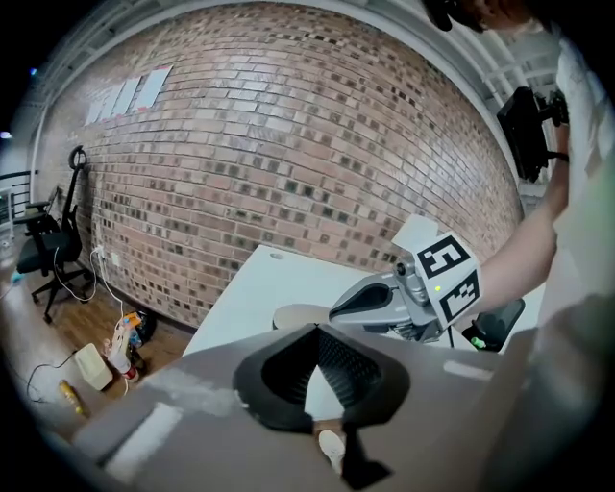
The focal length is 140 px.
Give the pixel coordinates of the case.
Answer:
(298, 314)

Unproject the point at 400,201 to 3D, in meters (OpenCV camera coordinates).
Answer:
(0.462, -0.250, 0.667)

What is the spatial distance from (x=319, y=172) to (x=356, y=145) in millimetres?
222

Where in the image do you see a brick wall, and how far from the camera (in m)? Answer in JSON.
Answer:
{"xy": [287, 144], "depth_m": 0.532}

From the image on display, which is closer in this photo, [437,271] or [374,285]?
[437,271]

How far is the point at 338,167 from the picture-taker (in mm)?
587

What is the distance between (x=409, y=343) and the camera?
0.213 feet

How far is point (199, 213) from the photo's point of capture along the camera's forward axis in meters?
0.566

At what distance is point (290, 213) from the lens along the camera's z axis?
0.626 meters

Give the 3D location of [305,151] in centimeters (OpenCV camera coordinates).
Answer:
(-2.7, -41.8, 54.9)

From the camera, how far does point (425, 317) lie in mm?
127

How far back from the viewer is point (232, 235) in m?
0.620

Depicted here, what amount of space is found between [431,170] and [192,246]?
53.44 inches

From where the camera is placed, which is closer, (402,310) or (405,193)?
(402,310)

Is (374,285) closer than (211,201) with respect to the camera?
Yes

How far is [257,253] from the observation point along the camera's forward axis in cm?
55.0

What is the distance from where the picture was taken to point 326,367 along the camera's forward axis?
0.295 feet

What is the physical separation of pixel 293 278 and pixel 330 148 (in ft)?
1.840

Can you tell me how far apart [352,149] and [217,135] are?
60.3 cm
